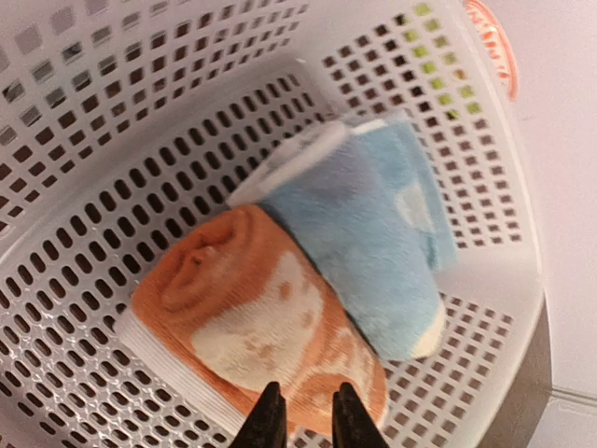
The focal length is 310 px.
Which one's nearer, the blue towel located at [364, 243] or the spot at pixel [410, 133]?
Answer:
The blue towel located at [364, 243]
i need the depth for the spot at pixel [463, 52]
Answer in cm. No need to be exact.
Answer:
14 cm
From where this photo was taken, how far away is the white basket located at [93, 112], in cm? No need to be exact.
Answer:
9 cm
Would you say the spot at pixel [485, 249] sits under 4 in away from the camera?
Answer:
No
